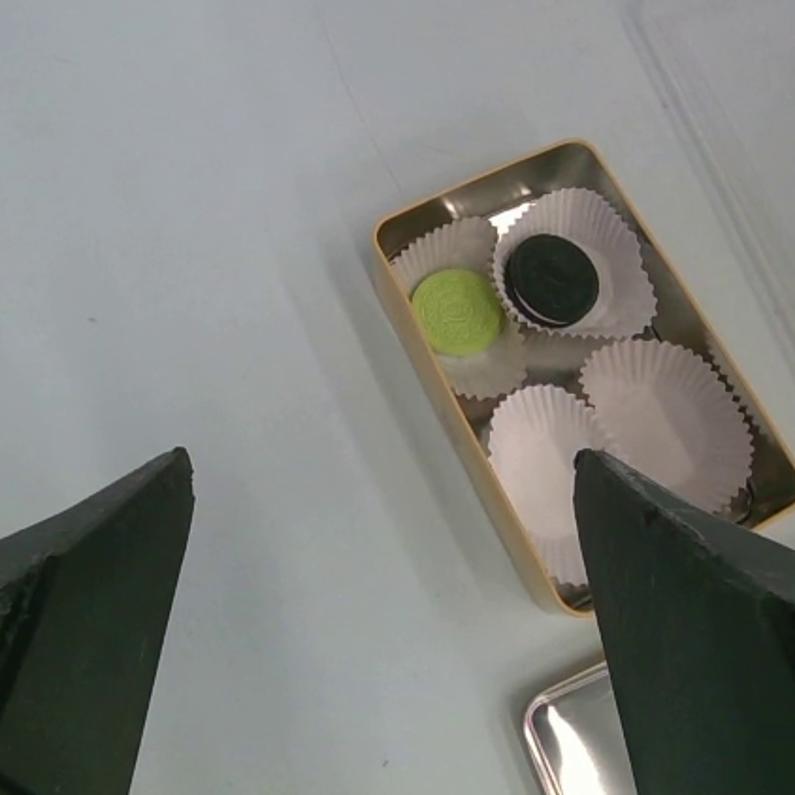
<question>how far between the black cookie at (x=552, y=283) and the green cookie at (x=460, y=313)
(Unit: centimeters)</question>
<answer>4.6</answer>
<question>would the green cookie at (x=460, y=313) be more than 2 cm across
(yes/no)</question>
<answer>Yes</answer>
<question>Could you tell me whether the black cookie at (x=552, y=283) would fit into a gap 6 cm wide? (yes/no)</question>
<answer>Yes</answer>
